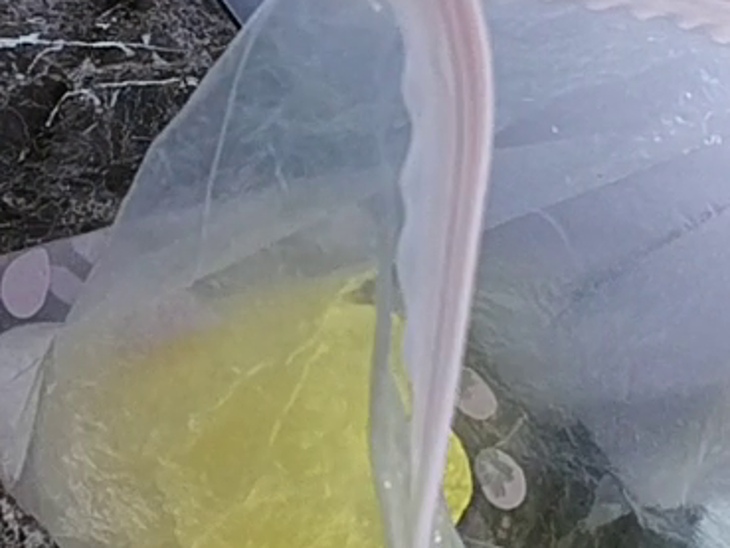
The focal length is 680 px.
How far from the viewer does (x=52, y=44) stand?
45.8cm

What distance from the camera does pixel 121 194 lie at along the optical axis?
1.448 feet

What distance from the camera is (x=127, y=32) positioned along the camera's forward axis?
1.712ft

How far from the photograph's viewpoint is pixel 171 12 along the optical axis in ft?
1.885

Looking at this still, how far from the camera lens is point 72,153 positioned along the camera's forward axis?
428 millimetres

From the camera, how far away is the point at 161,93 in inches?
20.37

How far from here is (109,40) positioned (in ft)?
1.651
